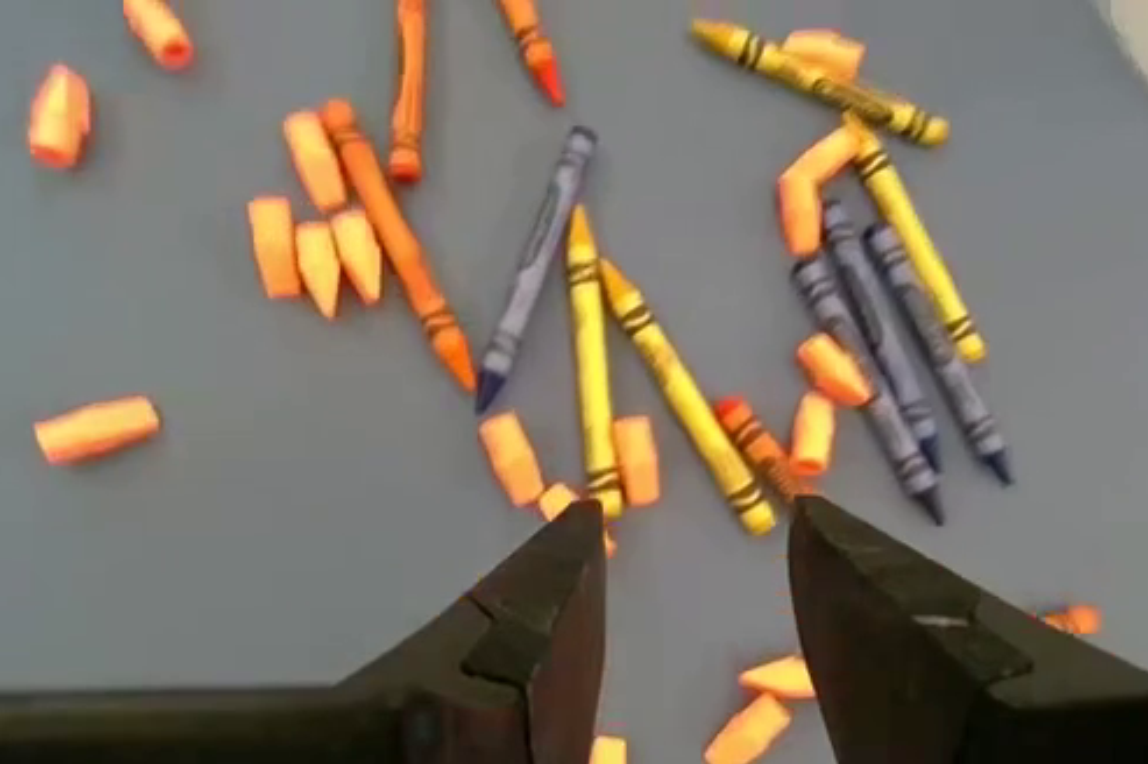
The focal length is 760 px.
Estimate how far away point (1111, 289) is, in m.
0.262
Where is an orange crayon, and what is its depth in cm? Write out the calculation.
Location: (338, 117)
Opposite edges: (330, 100), (471, 389)
Apparent size = √((471 - 330)² + (389 - 100)²) = 322 px
Real size ≈ 9.3 cm
Depth = focal length · real size / apparent size = 760 · 9.3 / 322 = 22.0 cm
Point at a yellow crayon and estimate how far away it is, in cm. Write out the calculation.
Location: (629, 306)
Opposite edges: (601, 260), (766, 530)
Apparent size = √((766 - 601)² + (530 - 260)²) = 316 px
Real size ≈ 9.3 cm
Depth = focal length · real size / apparent size = 760 · 9.3 / 316 = 22.4 cm
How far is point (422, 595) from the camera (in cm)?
20.4
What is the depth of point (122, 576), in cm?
19.1
